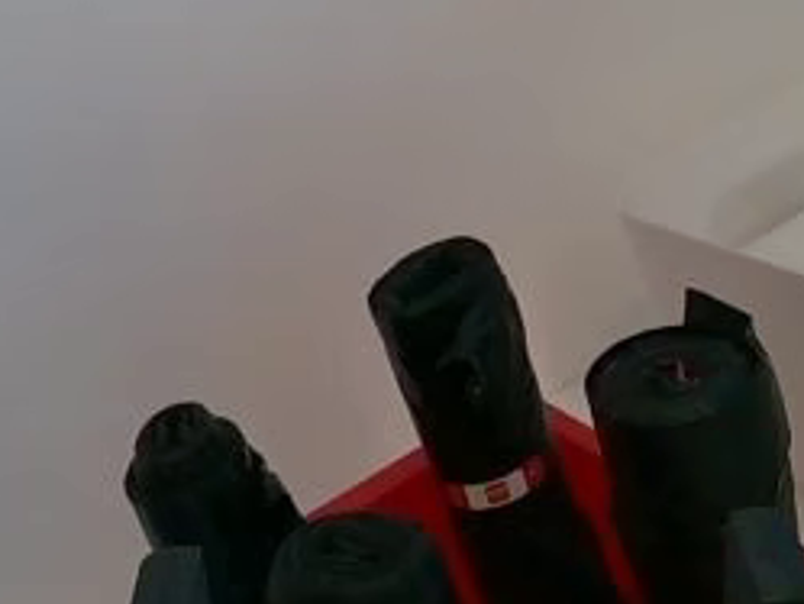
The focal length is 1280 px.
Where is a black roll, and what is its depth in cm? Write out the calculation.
Position in the image: (443, 308)
Edge pixels: (441, 479), (547, 439)
Apparent span = sqrt((547 - 441)^2 + (479 - 439)^2) = 113 px
True span: about 3.7 cm
Depth = focal length * true span / apparent span = 1280 * 3.7 / 113 = 41.9 cm
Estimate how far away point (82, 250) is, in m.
0.501
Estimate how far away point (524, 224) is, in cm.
60.2
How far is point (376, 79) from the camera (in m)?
0.553
